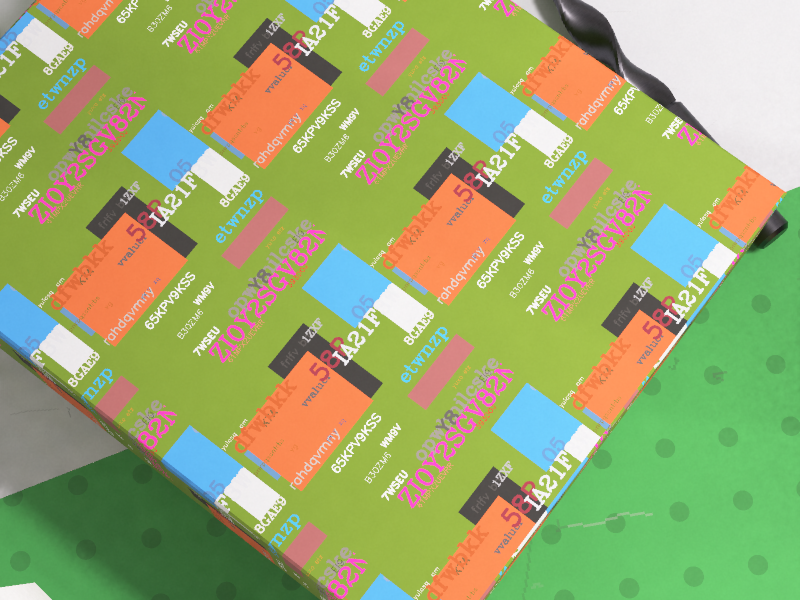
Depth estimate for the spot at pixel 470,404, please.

The spot at pixel 470,404 sits 46.6 centimeters from the camera.

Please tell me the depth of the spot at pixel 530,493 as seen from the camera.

The distance from the camera to the spot at pixel 530,493 is 45.9 centimeters.

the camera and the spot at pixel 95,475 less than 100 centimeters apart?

Yes

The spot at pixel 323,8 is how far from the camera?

Relative to the camera, the spot at pixel 323,8 sits at a depth of 49.8 centimeters.

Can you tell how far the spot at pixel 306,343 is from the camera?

Along the camera's viewing axis, the spot at pixel 306,343 is 47.0 centimeters out.

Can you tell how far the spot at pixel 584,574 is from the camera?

The distance from the camera to the spot at pixel 584,574 is 50.9 centimeters.

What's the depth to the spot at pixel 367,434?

The depth of the spot at pixel 367,434 is 46.3 centimeters.

